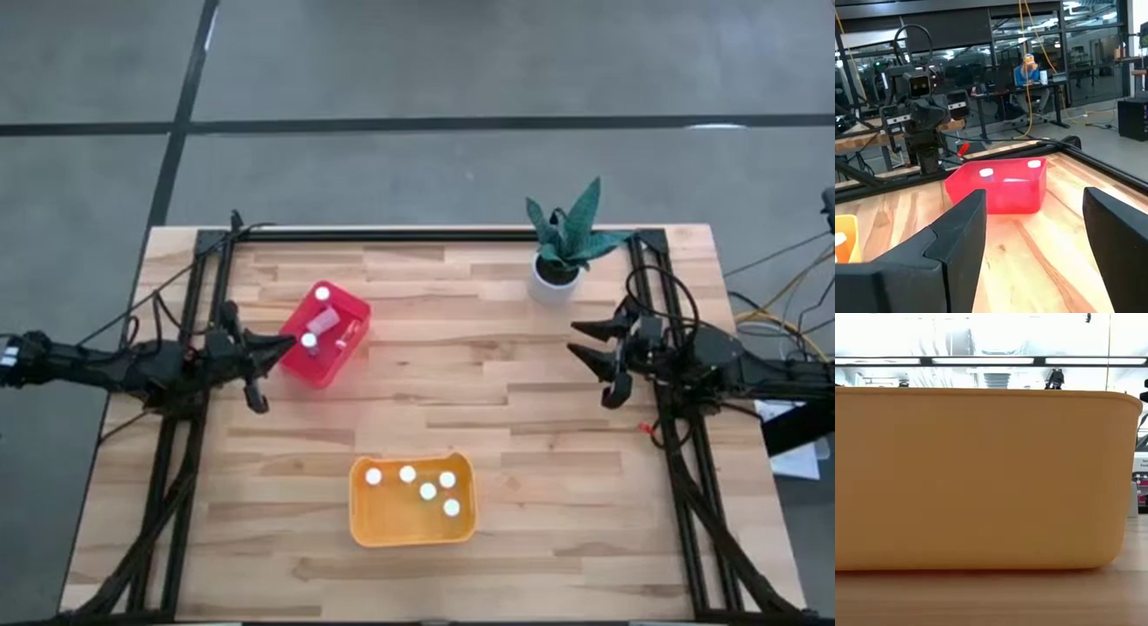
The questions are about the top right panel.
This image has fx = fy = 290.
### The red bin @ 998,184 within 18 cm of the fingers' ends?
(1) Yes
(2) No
(2) No

